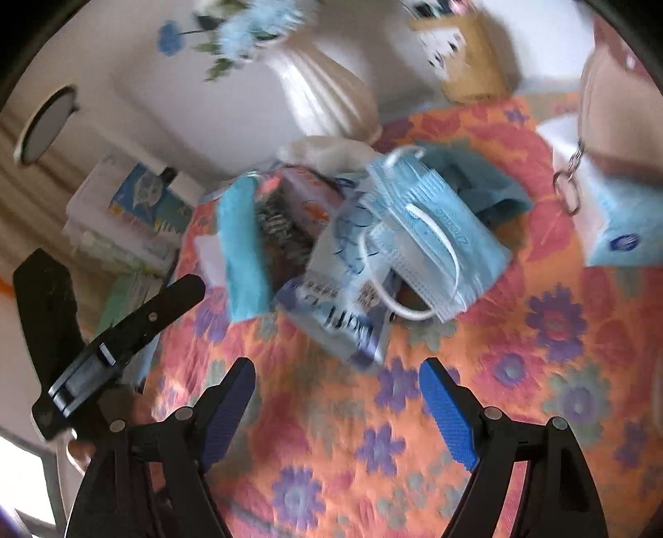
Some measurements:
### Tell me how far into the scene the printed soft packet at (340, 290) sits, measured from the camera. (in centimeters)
roughly 15.4 cm

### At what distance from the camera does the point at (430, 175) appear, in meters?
roughly 0.119 m

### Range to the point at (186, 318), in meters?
roughly 0.322 m

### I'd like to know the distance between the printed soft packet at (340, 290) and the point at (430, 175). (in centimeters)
roughly 8.5 cm

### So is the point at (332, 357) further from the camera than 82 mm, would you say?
yep

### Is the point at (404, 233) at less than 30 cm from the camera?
yep

